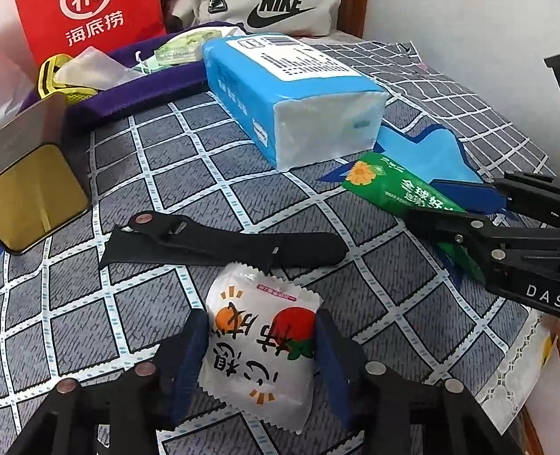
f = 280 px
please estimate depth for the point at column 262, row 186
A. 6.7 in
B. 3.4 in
A.
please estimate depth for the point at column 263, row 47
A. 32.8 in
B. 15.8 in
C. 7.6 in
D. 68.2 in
C.
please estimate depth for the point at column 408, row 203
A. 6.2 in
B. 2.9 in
A.
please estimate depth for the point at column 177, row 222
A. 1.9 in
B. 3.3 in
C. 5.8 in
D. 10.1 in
C.
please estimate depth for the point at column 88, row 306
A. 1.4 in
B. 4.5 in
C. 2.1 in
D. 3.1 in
B.
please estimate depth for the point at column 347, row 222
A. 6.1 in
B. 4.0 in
A.
